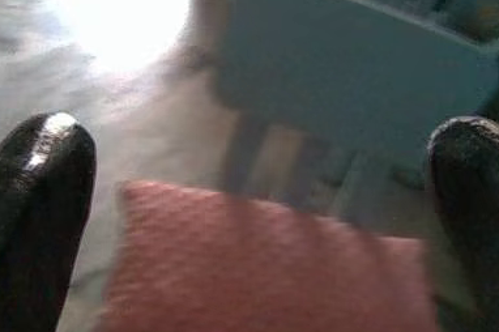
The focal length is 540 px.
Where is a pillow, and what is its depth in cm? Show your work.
Pixel: (230, 285)
Edge pixels: (113, 273), (437, 328)
Size in the image = √((437 - 113)² + (328 - 273)²) = 329 px
Physical size ≈ 42.2 cm
Distance from the camera = focal length × physical size / size in the image = 540 × 42.2 / 329 = 69.3 cm
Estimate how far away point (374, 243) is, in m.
0.77
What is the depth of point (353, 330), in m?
0.65
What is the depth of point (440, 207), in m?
0.10
